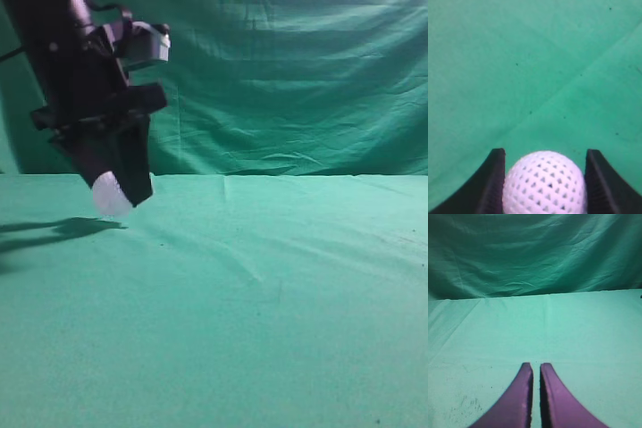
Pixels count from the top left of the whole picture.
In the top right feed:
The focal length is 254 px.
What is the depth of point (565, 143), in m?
0.149
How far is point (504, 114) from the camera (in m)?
0.146
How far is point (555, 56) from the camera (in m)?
0.148
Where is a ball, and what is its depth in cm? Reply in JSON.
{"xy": [544, 193], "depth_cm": 9.7}
